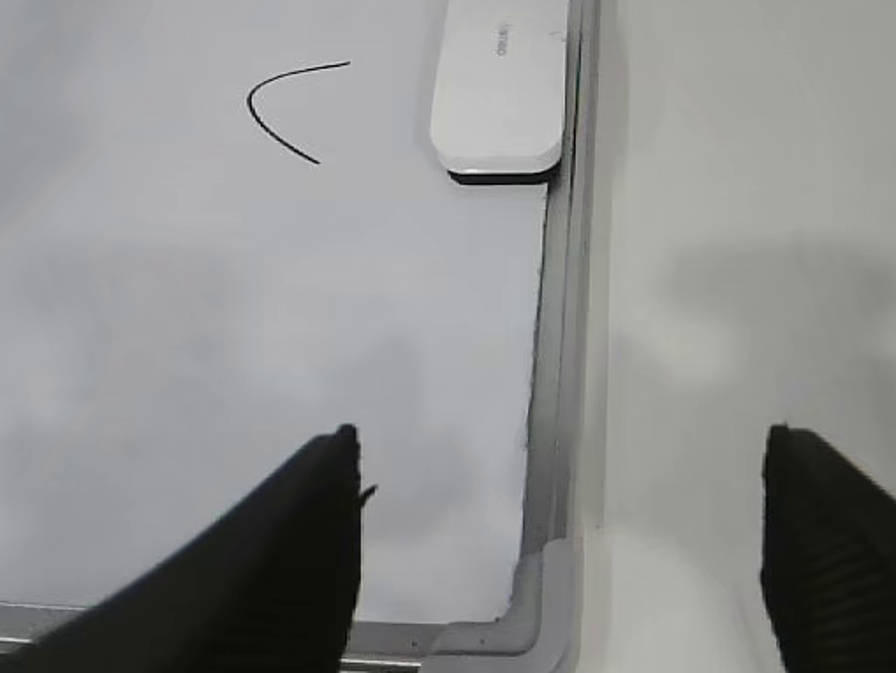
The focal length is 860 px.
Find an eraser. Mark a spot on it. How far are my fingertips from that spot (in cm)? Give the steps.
Where the fingertips would meet: pixel (557, 489), depth ≈ 12.1 cm
Eraser: pixel (499, 76), depth ≈ 40.8 cm
Forward = object depth - fingertip depth = 40.8 - 12.1 = 28.7 cm
Right of the fingertips ≈ -3.0 cm
Down from the fingertips ≈ -13.4 cm
Total distance = sqrt(forward^2 + right^2 + down^2) = sqrt(28.7^2 + (-3.0)^2 + (-13.4)^2) = 31.8 cm
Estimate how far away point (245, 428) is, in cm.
34.3
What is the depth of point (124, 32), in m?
0.478
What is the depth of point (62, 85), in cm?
45.6
